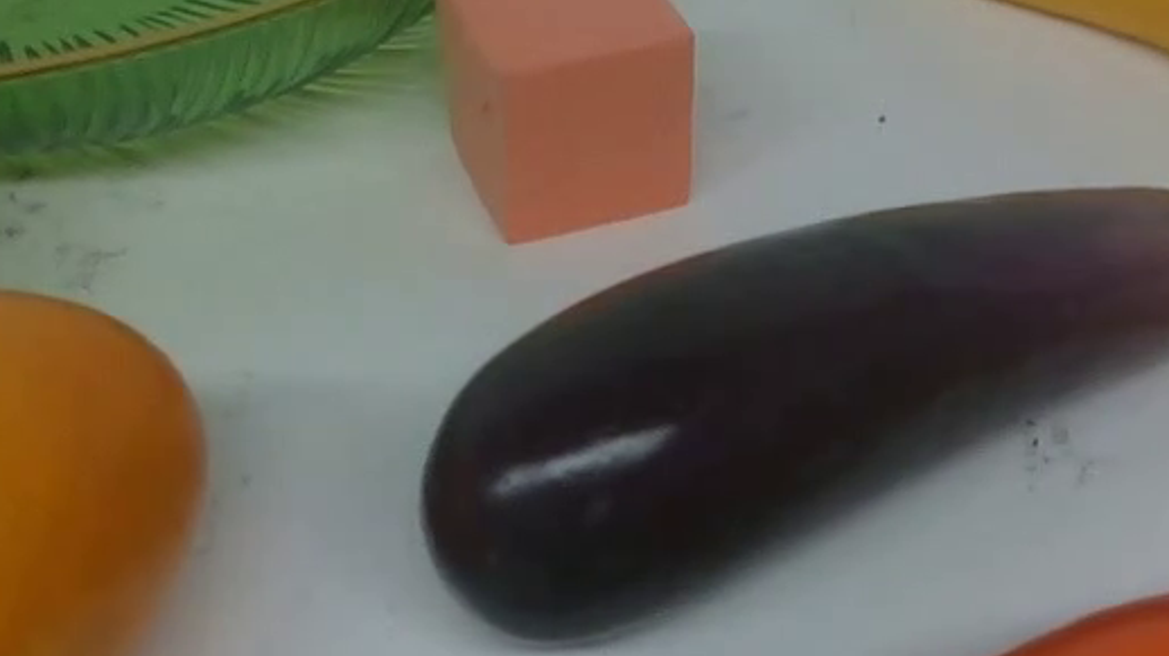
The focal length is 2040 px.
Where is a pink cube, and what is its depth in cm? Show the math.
Pixel: (569, 41)
Edge pixels: (451, 113), (694, 66)
Size in pixels = sqrt((694 - 451)^2 + (113 - 66)^2) = 248 px
Physical size: about 4.4 cm
Depth = focal length * physical size / size in pixels = 2040 * 4.4 / 248 = 36.2 cm
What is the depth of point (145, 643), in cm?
29.3
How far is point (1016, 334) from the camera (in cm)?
28.9
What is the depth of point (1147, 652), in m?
0.238
